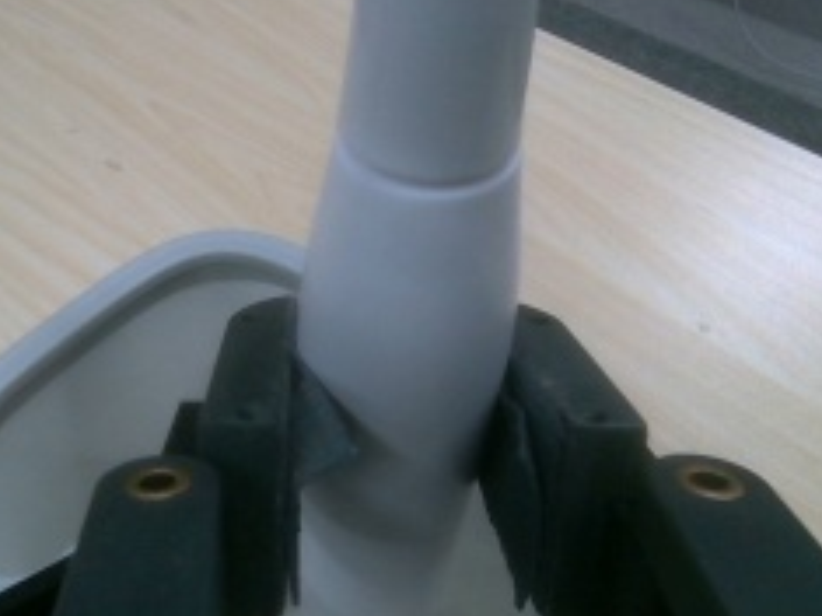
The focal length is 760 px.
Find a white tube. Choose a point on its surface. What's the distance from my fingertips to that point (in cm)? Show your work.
Where the fingertips would meet: pixel (376, 366), depth ≈ 11.2 cm
White tube: pixel (407, 295), depth ≈ 8.1 cm
Ahead = object depth - fingertip depth = 8.1 - 11.2 = -3.1 cm
Right of the fingertips ≈ 0.1 cm
Down from the fingertips ≈ -1.0 cm
Total distance = √(ahead² + right² + down²) = √((-3.1)² + 0.1² + (-1.0)²) = 3.3 cm
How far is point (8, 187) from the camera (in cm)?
31.1
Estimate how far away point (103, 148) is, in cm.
32.3
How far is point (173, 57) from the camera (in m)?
0.36
